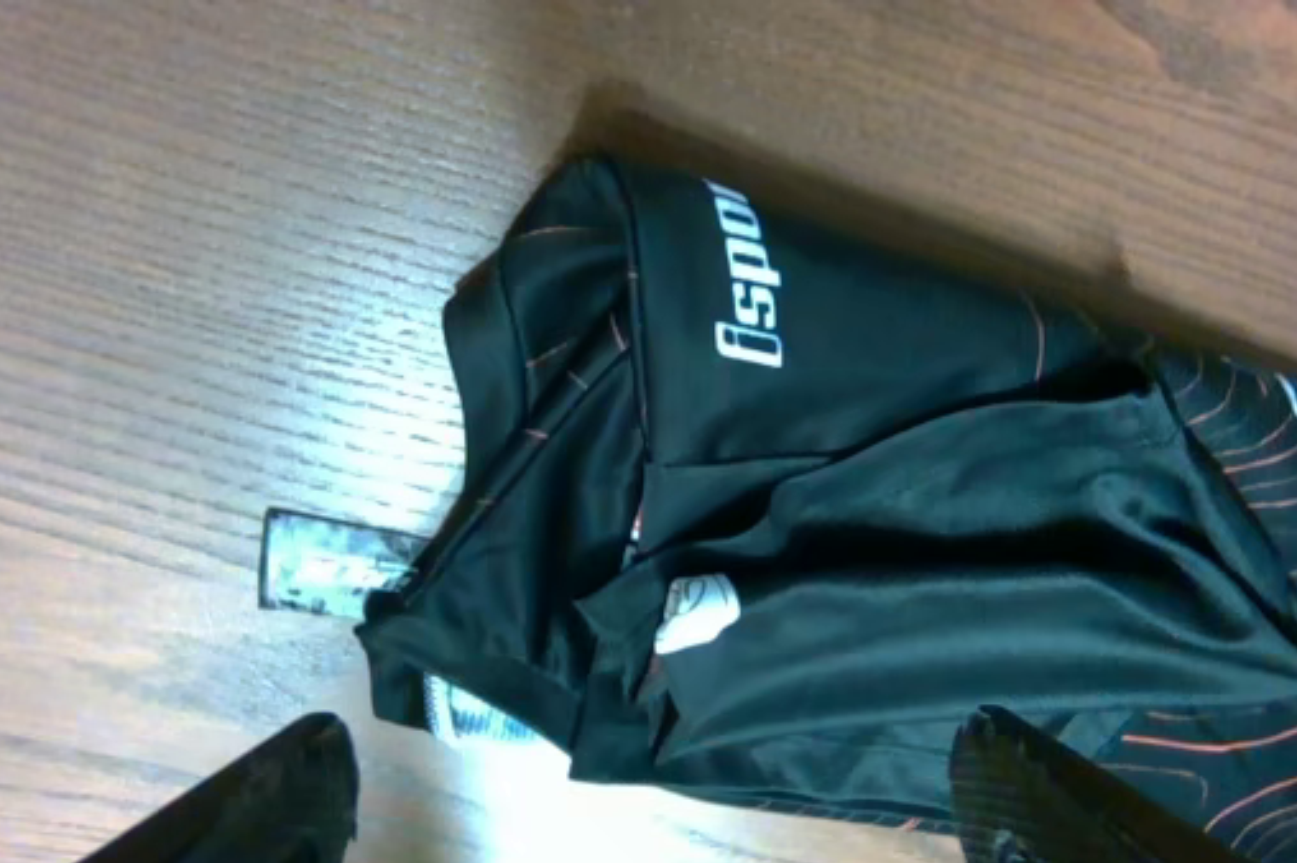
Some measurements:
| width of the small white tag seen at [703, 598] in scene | 1.9 centimeters |
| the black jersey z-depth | 20.7 centimeters |
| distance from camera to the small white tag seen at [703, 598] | 20.3 centimeters |
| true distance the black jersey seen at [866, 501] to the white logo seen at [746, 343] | 5.8 centimeters |
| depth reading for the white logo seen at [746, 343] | 17.6 centimeters |
